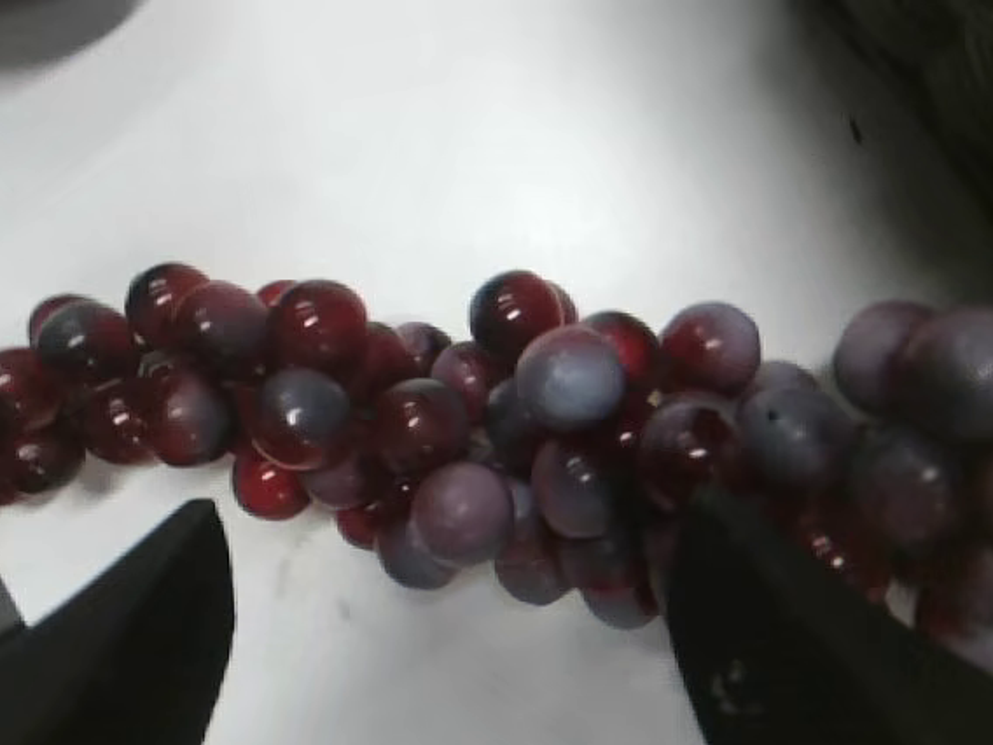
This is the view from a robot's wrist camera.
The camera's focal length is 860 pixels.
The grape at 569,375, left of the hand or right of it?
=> Right
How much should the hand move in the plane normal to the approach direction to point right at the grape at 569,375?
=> Right by 0.017 m, then up by 0.022 m
